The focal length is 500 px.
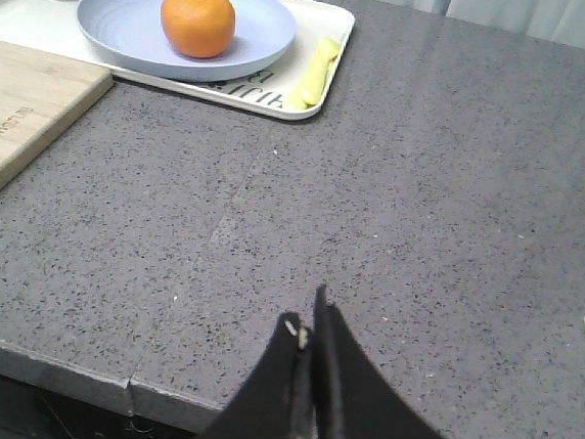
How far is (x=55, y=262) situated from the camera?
332 millimetres

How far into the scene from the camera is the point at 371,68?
1.850ft

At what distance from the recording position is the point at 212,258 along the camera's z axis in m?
0.34

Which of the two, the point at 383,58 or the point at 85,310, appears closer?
the point at 85,310

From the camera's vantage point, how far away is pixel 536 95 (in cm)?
56.0

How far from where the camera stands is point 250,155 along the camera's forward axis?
42.7cm

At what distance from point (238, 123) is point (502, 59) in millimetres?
360

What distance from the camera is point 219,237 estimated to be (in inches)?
14.07

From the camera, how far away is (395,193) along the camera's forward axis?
414 millimetres

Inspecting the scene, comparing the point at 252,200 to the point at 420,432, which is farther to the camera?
the point at 252,200

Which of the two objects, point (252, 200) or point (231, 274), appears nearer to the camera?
point (231, 274)

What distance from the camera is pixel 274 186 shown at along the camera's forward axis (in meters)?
0.40

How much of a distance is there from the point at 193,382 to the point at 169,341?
1.18 inches

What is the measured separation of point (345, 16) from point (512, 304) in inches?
16.86

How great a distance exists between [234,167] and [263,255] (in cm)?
9.6

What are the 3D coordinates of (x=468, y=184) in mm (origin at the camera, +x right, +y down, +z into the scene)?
(153, -30, 435)

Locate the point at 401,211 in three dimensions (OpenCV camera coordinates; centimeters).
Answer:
(8.7, -0.7, 40.0)

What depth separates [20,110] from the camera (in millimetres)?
417

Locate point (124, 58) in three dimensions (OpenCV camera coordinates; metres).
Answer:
(-0.153, -0.147, 0.463)

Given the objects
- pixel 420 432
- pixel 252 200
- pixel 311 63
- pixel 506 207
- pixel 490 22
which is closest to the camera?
pixel 420 432

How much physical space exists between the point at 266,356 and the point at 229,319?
0.23 metres

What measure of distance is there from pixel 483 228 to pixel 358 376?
0.34m

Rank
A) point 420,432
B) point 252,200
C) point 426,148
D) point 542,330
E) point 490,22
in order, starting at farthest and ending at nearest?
point 490,22 → point 426,148 → point 252,200 → point 542,330 → point 420,432
